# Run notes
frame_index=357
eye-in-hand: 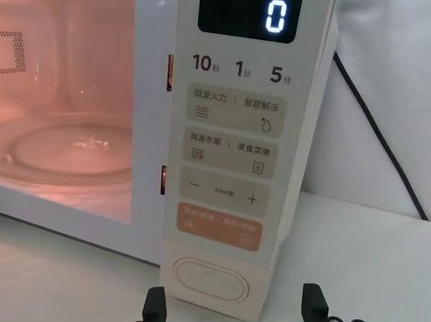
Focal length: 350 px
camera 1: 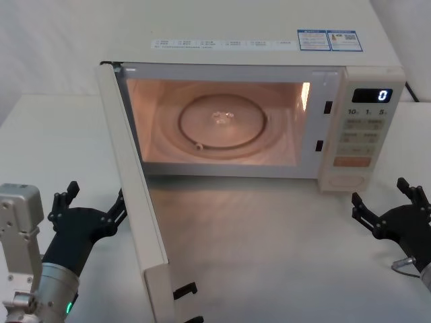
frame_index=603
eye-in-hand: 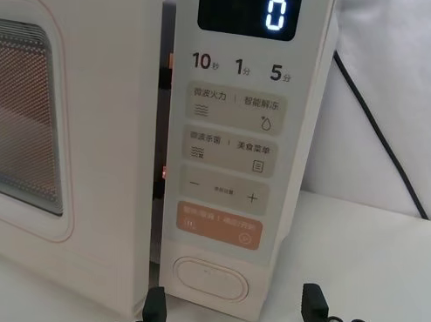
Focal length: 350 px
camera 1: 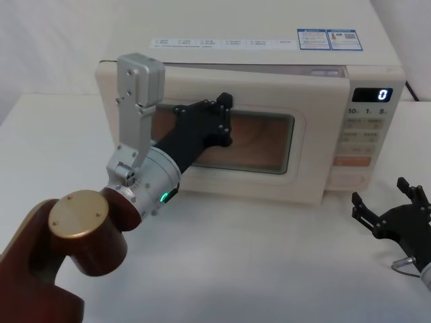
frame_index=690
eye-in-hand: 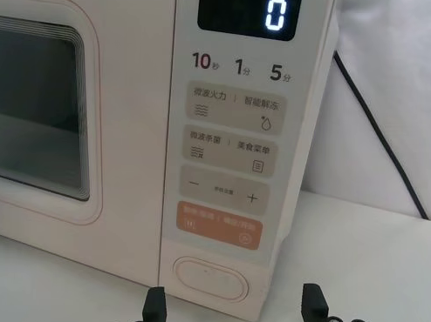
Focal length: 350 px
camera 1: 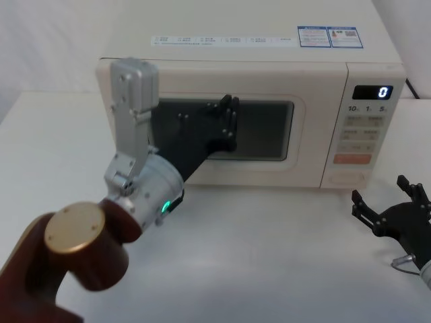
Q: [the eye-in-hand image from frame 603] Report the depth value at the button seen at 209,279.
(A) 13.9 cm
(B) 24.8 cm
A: B
